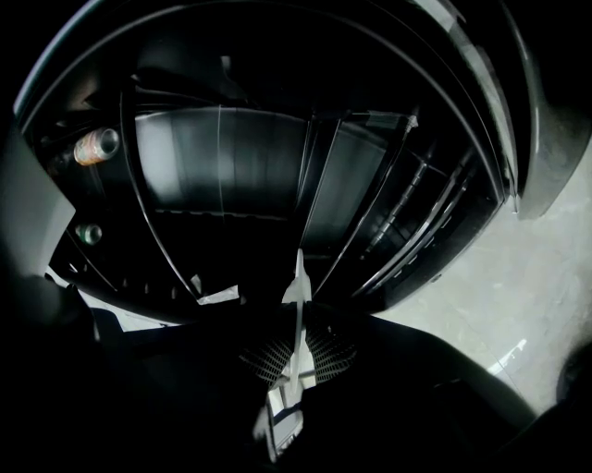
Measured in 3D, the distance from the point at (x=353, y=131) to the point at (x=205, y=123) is 30.0 cm.
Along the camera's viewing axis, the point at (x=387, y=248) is 30.6 cm out.
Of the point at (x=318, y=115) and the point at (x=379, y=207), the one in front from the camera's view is the point at (x=318, y=115).
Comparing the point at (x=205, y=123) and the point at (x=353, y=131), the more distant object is the point at (x=205, y=123).
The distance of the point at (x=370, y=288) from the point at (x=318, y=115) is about 36.5 cm.
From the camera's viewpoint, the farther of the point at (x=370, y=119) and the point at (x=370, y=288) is the point at (x=370, y=288).
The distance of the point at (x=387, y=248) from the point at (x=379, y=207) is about 10.3 cm.
